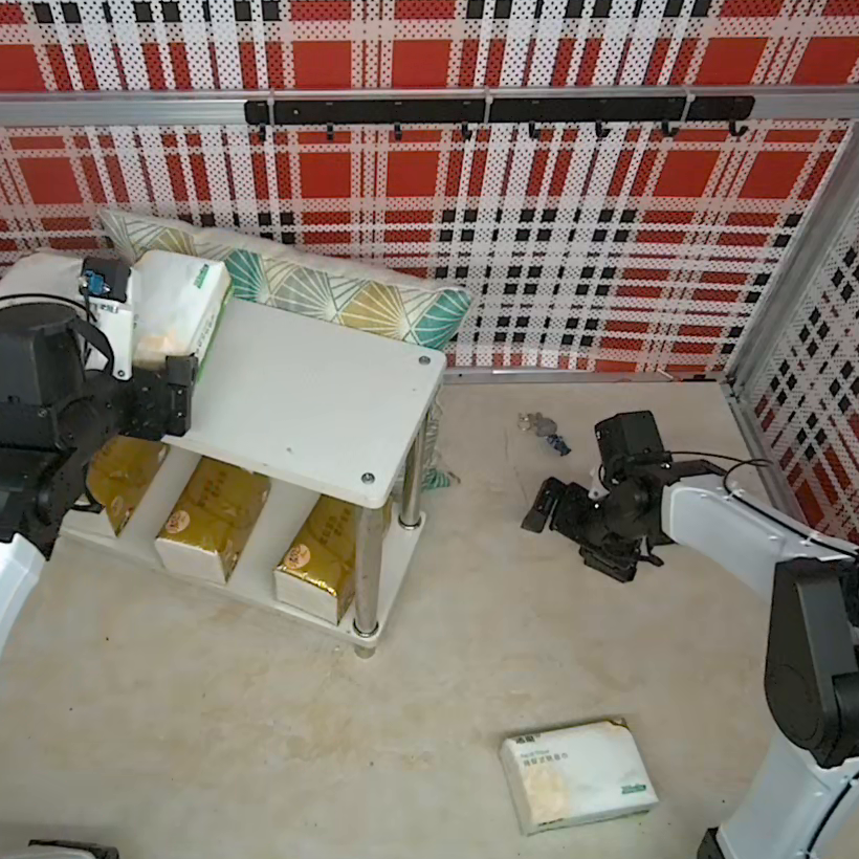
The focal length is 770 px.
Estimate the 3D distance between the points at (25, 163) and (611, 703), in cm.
98.8
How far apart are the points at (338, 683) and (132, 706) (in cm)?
24.4
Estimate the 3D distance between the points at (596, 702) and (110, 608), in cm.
60.8
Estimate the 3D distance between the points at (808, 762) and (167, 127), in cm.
93.1
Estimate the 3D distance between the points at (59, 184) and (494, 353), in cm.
70.6
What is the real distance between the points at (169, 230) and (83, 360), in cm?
35.1
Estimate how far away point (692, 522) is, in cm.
66.8
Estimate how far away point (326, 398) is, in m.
0.737
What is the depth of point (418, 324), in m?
0.784
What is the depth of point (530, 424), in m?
1.169
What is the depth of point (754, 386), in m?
1.246
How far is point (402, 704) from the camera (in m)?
0.907
